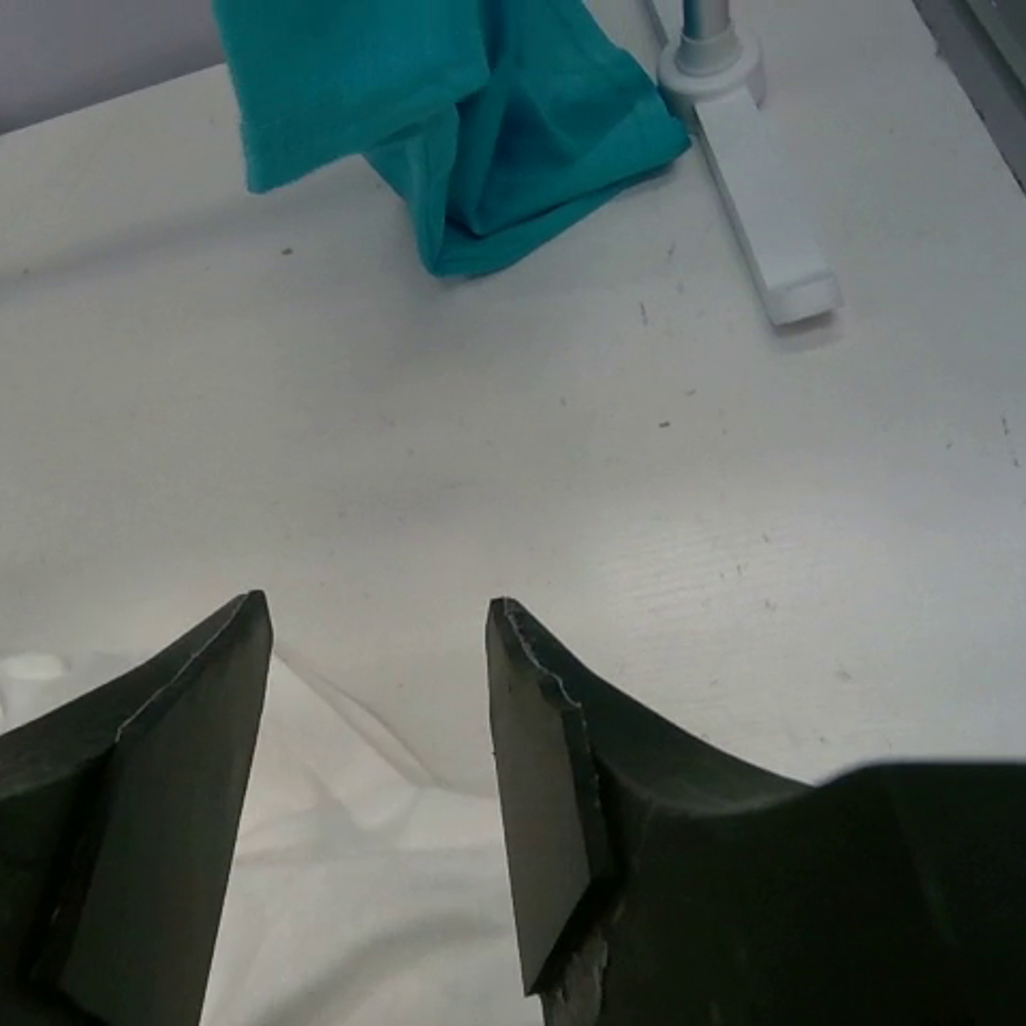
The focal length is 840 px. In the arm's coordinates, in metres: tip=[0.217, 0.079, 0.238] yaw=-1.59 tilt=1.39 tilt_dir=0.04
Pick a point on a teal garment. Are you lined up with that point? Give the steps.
Teal garment: at (499, 112)
Spot straight below the gripper: (556, 817)
Error right in the image ≈ 0.003 m
Error up in the image ≈ 0.352 m
Image right, in the arm's axes = (cos(yaw), sin(yaw)) = (cos(-1.59), sin(-1.59)) = (-0.019, -1.000)
Image up, in the arm's axes = (-sin(yaw), cos(yaw)) = (1.000, -0.019)
Move = error right * image right + error up * image up = 0.003 * (-0.019, -1.000) + 0.352 * (1.000, -0.019) = (0.352, -0.010) m
Goal = tip + move = (0.217, 0.079) + (0.352, -0.010) = (0.569, 0.069) m
Length of the move = sqrt(0.352^2 + (-0.010)^2) = 0.352 m
Lined up (within 0.02 m)? 0.352 >= 0.02, so no
